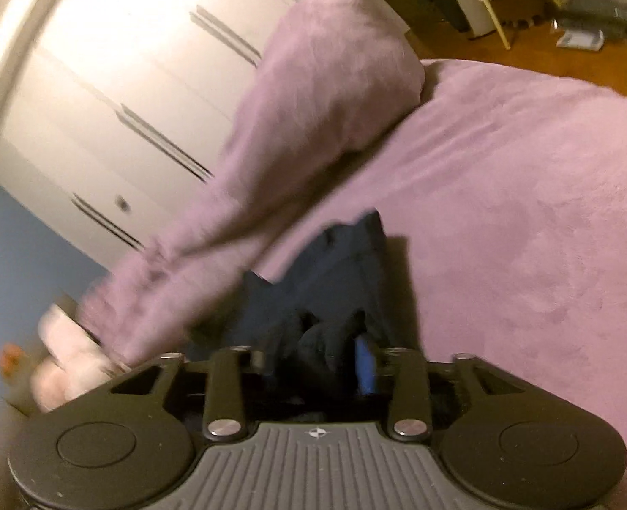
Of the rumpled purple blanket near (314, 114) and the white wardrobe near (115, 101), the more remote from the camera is the white wardrobe.
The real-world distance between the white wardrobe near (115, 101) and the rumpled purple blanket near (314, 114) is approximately 1.93 m.
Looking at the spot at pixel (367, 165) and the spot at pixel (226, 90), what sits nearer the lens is the spot at pixel (367, 165).
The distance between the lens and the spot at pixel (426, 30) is 2.25 m.
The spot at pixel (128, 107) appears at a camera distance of 1.64 m.
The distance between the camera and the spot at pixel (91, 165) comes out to 1.78 m.
